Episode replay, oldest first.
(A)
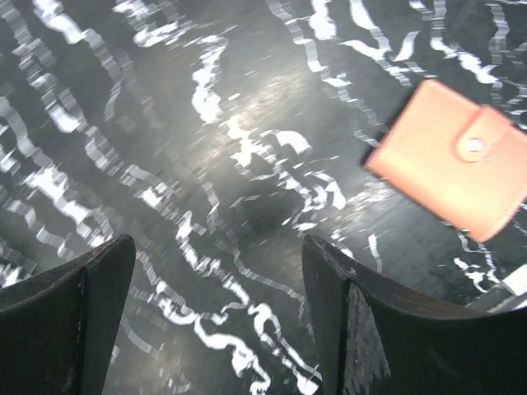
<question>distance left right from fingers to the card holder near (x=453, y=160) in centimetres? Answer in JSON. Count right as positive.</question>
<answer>{"right_cm": 16.7}</answer>
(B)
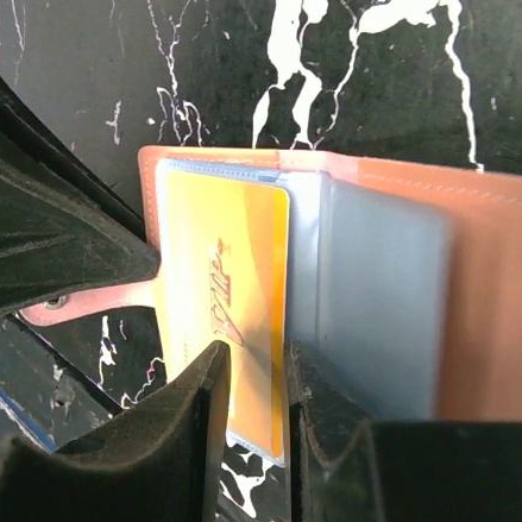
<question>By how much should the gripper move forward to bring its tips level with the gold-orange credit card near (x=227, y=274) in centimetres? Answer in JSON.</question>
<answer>{"result_cm": 2.5}</answer>
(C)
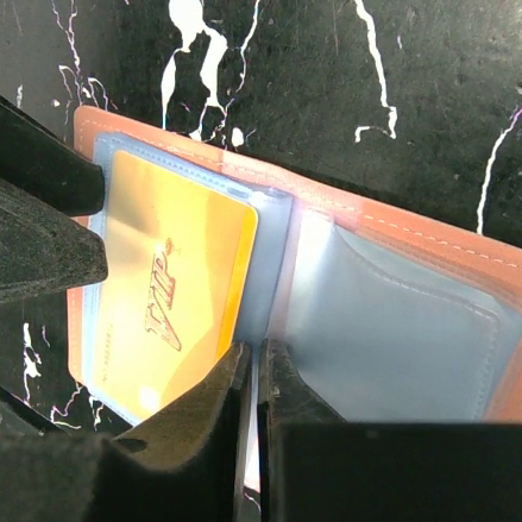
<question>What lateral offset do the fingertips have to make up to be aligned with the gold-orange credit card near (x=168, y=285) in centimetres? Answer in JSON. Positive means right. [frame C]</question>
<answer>{"right_cm": -2.5}</answer>
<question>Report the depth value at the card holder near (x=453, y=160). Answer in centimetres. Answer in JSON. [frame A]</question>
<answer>{"result_cm": 25.5}</answer>
